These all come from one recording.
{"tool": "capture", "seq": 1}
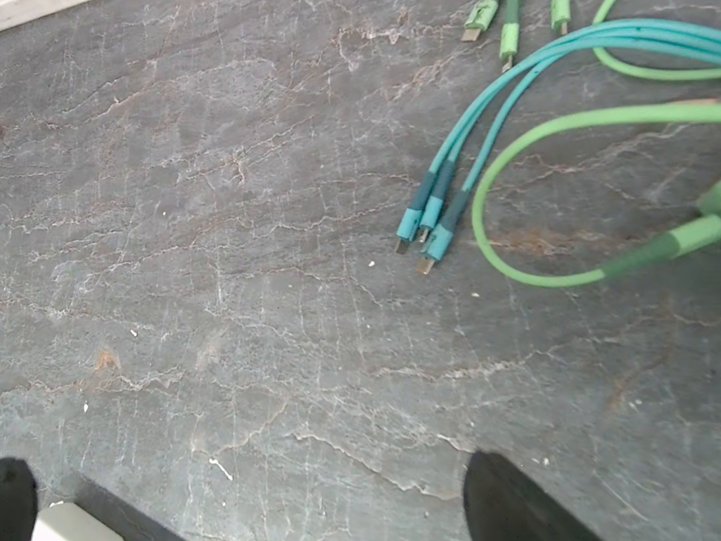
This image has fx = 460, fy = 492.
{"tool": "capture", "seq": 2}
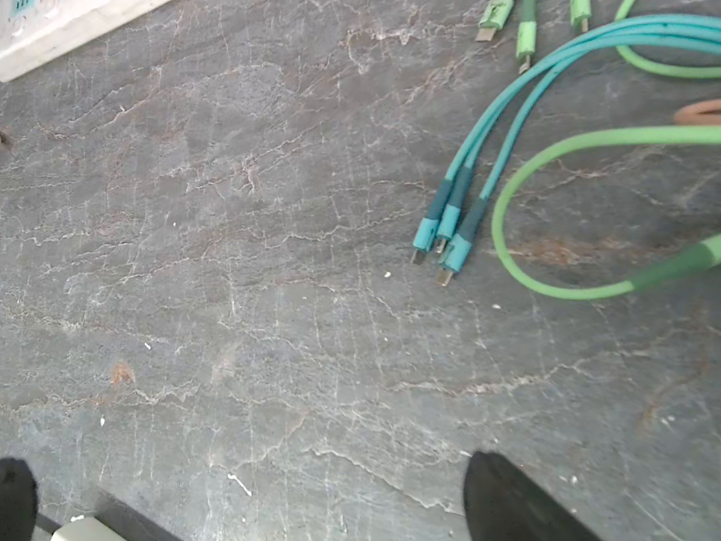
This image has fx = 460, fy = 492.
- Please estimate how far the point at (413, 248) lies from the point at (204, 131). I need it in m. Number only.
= 0.149
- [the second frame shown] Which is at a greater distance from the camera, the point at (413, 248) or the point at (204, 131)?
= point at (204, 131)
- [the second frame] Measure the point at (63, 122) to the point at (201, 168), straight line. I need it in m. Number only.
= 0.156
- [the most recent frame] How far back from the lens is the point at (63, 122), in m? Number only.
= 0.322
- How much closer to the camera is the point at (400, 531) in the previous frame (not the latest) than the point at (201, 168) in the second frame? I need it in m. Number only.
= 0.061
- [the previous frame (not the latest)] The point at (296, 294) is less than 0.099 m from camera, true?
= No.
